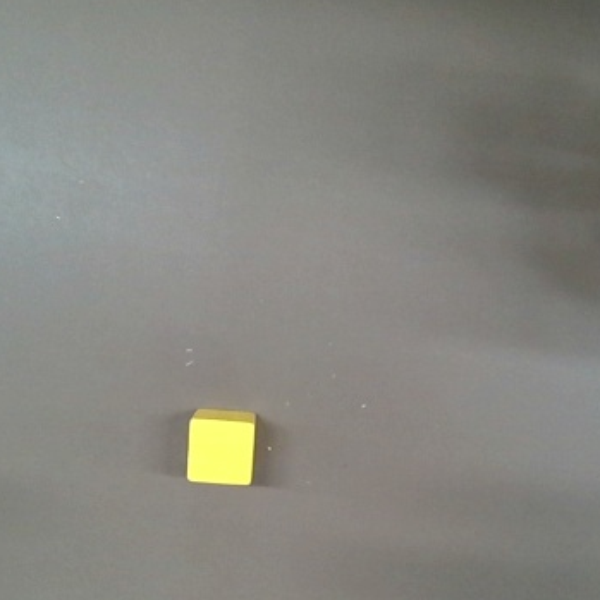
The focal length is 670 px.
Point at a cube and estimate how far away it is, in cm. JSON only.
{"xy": [222, 434], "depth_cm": 50.7}
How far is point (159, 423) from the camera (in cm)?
55.6
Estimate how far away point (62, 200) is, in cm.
53.2
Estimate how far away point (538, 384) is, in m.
0.548
